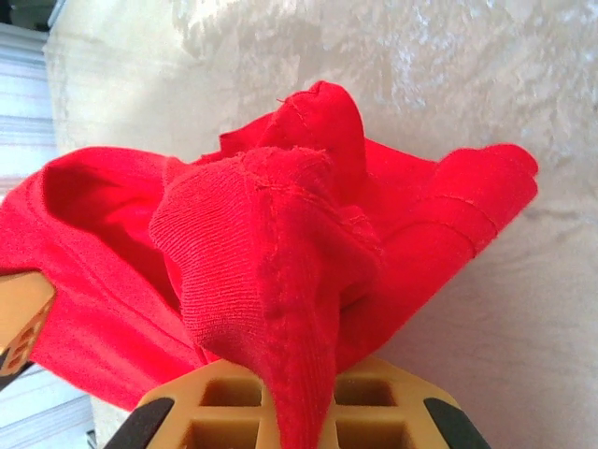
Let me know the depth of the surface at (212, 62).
around 0.271 m
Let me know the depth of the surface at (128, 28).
around 0.369 m
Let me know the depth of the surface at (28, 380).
around 0.642 m
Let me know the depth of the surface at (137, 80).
around 0.366 m
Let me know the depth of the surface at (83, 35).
around 0.468 m
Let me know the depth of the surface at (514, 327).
around 0.143 m
